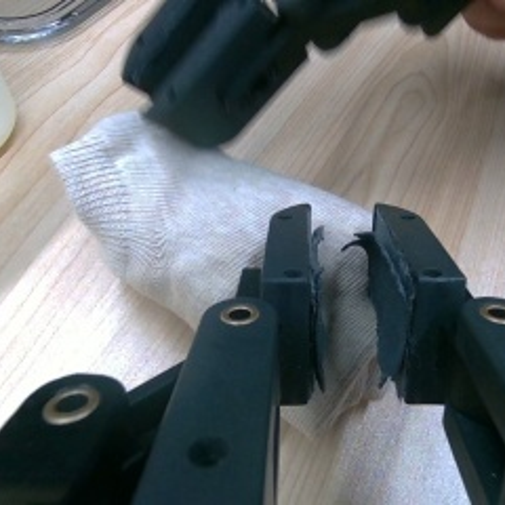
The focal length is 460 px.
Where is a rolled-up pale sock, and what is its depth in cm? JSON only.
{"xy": [177, 205], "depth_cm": 10.0}
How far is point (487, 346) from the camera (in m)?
0.062
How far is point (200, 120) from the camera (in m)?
0.108
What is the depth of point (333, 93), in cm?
19.1
